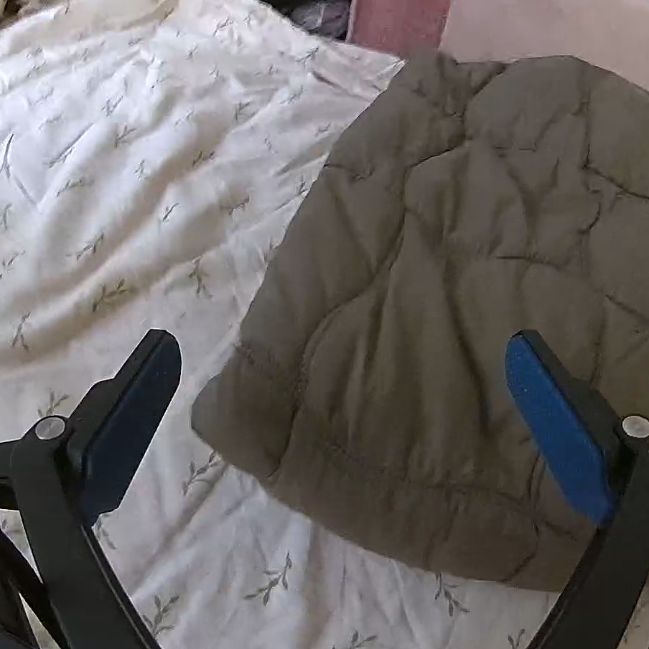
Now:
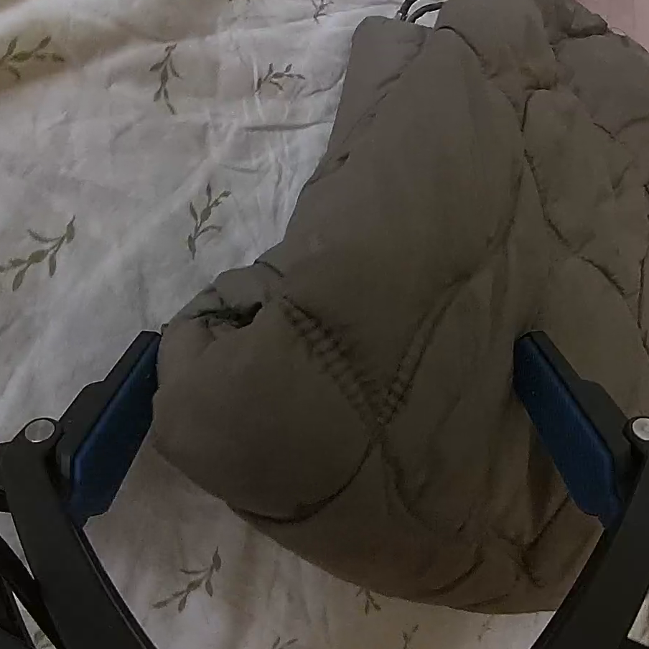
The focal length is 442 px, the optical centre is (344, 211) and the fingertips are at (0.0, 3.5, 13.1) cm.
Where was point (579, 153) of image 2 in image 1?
[474, 182]
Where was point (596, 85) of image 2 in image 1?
[505, 118]
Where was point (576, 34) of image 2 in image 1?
[477, 88]
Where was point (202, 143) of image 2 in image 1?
[234, 308]
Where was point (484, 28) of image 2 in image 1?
[351, 148]
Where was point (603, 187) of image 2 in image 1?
[504, 195]
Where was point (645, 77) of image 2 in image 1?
[547, 81]
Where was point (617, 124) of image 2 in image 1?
[534, 136]
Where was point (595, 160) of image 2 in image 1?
[492, 179]
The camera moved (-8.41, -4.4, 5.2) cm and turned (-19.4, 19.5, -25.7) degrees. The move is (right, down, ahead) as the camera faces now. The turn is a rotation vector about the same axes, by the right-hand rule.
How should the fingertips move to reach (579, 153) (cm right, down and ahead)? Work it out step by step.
In image 1: (474, 182)
Lens distortion: too large to triangulate
Estimated depth ≈ 15.1 cm
Right of the camera ≈ 9.0 cm
Down from the camera ≈ -2.2 cm
From the fingertips = (right, down, depth) - fingertips = (9.0, -2.2, 15.1) - (0.0, 3.5, 13.1) = (9.0, -5.7, 2.0) cm
Between the fingers? no
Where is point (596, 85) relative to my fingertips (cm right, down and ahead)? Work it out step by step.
In image 1: (505, 118)
Lens distortion: too large to triangulate
Estimated depth ≈ 18.8 cm
Right of the camera ≈ 12.5 cm
Down from the camera ≈ -6.3 cm
From the fingertips = (right, down, depth) - fingertips = (12.5, -6.3, 18.8) - (0.0, 3.5, 13.1) = (12.5, -9.8, 5.7) cm
Between the fingers? no
